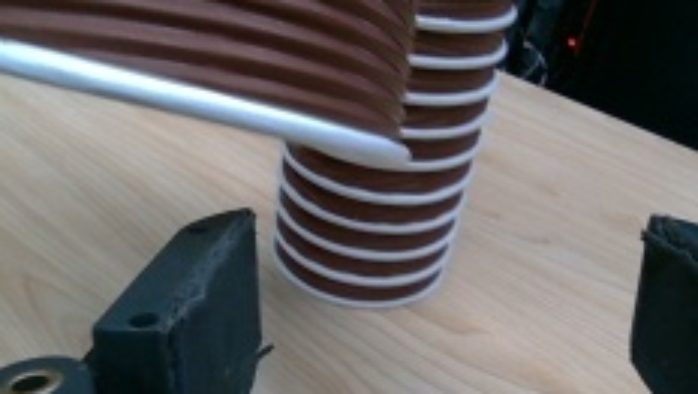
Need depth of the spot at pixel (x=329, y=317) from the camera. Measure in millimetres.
286
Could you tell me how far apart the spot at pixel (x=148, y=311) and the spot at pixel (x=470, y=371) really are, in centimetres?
21.6
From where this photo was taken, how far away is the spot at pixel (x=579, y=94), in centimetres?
203.5
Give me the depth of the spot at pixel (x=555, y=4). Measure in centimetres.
190.6
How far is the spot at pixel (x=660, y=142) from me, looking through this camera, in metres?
0.520
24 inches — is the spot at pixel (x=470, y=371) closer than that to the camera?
yes
